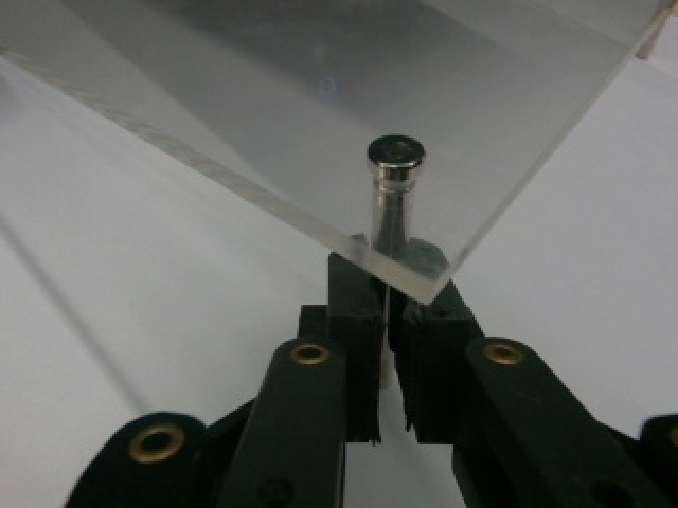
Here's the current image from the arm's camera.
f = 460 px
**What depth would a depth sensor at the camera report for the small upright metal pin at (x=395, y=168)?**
About 6.8 centimetres

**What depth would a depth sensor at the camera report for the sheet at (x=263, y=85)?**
About 18.3 centimetres

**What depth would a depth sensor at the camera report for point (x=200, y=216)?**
About 14.1 centimetres

